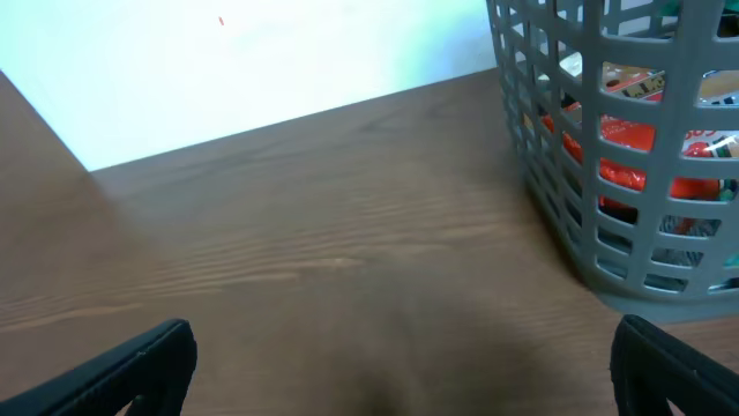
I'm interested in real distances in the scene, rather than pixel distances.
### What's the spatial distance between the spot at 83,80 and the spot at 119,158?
142mm

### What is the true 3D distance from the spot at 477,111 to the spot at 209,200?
372mm

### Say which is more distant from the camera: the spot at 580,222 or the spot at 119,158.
The spot at 119,158

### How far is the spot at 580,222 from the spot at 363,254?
183mm

